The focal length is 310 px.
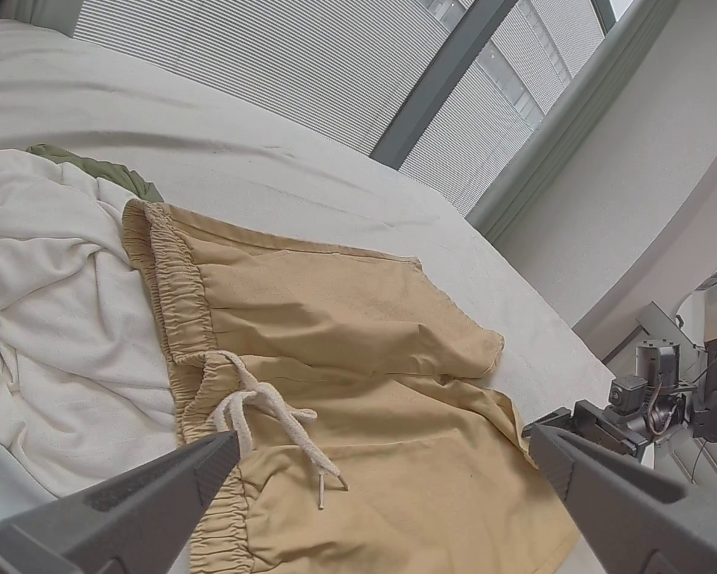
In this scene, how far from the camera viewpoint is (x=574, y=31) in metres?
1.102

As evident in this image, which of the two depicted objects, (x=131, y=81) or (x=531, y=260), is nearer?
(x=131, y=81)

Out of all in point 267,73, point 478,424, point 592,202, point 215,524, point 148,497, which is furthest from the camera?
point 592,202

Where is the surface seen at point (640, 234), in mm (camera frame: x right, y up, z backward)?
(1578, 288, -1332)

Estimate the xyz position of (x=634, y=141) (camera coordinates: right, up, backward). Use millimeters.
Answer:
(1611, 846, -1310)

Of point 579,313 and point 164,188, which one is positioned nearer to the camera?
point 164,188

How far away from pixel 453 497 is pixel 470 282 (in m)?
0.518

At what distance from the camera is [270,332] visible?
0.670 feet

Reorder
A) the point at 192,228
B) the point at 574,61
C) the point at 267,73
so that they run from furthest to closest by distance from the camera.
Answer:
1. the point at 574,61
2. the point at 267,73
3. the point at 192,228

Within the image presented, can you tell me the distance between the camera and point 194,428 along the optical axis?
154mm

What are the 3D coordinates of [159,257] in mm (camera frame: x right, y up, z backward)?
(-130, 19, -184)

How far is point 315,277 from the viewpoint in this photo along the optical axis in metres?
0.369

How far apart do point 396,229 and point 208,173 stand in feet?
1.314

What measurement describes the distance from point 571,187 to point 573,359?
55.42 inches

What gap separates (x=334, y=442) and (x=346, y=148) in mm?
1058

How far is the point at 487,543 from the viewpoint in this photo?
20.4cm

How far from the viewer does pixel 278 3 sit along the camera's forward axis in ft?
2.584

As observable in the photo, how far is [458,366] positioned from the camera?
0.328m

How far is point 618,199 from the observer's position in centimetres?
141.1

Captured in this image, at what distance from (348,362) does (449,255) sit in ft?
1.886

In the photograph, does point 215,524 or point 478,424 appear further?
point 478,424

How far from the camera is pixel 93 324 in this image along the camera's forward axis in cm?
14.7

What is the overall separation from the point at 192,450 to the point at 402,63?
4.743 ft
